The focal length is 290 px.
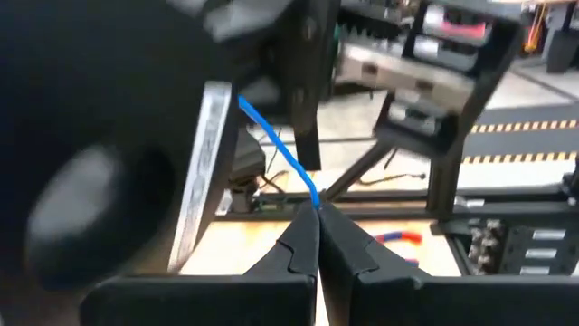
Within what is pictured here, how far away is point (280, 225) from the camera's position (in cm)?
55.3

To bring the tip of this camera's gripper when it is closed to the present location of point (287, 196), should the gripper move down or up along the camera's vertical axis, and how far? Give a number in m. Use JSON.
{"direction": "down", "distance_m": 0.042}

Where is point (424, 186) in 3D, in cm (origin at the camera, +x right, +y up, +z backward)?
(26.9, -4.3, -59.1)

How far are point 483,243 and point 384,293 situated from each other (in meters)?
0.606

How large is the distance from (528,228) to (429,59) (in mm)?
527

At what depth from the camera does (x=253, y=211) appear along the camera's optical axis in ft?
1.909

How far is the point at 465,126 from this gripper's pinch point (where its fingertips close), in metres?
0.071

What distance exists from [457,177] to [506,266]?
21.6 cm

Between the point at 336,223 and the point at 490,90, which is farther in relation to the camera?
the point at 490,90

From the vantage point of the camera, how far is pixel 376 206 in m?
0.548

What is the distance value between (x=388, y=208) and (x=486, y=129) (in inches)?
83.98

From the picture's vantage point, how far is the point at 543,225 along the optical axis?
0.477 m

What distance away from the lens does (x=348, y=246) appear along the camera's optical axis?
6.9cm

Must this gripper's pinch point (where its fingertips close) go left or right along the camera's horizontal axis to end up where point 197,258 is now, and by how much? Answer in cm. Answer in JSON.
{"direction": "left", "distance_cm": 17.3}

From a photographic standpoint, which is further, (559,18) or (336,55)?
(559,18)

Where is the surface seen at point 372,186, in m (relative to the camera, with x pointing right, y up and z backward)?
(0.170, -0.043, -0.618)

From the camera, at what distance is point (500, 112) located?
241.9cm

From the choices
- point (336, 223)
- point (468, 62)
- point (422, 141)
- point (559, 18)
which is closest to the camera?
point (336, 223)

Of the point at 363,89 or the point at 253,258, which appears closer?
the point at 363,89

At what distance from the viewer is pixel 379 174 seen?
25.70 inches

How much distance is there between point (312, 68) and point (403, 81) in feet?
0.120

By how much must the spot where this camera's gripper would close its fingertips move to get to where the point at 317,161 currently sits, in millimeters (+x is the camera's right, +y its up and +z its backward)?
(74, 33, -869)

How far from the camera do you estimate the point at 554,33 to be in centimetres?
311.0

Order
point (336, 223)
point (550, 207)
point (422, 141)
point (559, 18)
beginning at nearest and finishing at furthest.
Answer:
point (336, 223) < point (422, 141) < point (550, 207) < point (559, 18)

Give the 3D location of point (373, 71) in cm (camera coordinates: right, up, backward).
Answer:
(3.3, 3.8, -11.9)

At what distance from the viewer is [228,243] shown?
0.529 metres
